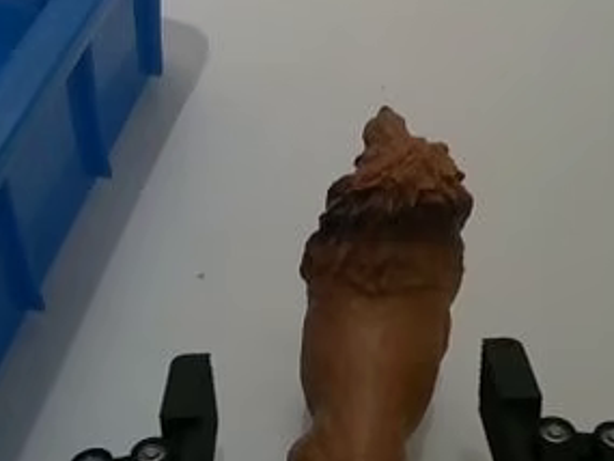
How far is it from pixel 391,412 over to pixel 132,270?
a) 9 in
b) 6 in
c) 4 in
c) 4 in
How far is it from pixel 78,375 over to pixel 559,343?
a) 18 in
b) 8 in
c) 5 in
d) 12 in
c) 5 in
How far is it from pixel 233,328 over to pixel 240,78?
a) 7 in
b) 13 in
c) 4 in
c) 4 in
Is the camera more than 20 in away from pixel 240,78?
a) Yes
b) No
b) No
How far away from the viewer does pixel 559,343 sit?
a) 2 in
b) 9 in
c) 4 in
b) 9 in
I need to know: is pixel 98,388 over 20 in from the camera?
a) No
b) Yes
a) No
